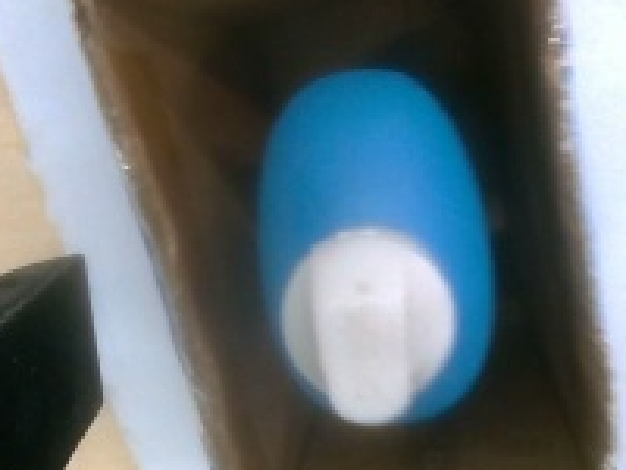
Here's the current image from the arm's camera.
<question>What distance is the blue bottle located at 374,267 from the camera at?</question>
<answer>121 mm</answer>
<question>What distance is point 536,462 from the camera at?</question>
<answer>175 mm</answer>
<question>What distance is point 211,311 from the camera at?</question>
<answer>177 mm</answer>
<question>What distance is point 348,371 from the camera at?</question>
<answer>122 mm</answer>
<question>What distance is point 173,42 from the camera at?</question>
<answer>196 mm</answer>
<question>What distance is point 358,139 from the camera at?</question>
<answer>149 mm</answer>
